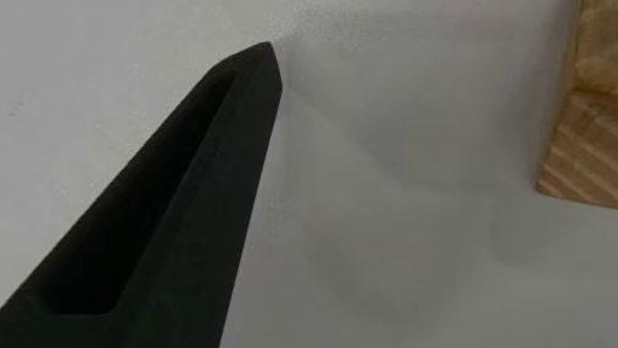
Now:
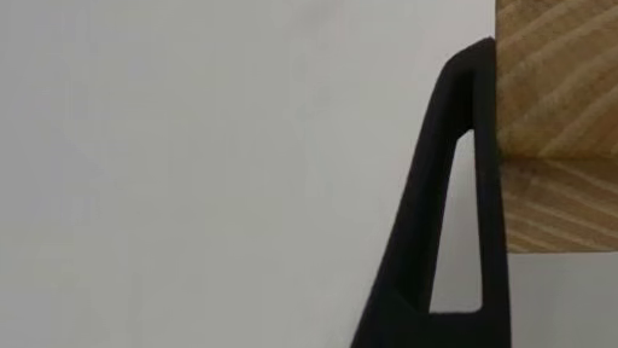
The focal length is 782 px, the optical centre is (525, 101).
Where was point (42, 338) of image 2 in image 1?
out of view
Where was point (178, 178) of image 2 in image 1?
out of view
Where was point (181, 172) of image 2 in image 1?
out of view
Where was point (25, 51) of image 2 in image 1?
out of view
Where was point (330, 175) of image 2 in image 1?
out of view
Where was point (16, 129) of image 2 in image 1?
out of view
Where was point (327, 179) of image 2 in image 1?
out of view
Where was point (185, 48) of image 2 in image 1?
out of view
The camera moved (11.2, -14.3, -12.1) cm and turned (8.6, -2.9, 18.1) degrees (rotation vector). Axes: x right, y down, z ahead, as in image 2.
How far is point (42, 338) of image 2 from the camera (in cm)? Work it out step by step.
Match in image 1: out of view, so can't triangulate
Depth ~ 24.8 cm
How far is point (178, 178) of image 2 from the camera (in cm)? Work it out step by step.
Match in image 1: out of view, so can't triangulate
Depth ~ 24.4 cm
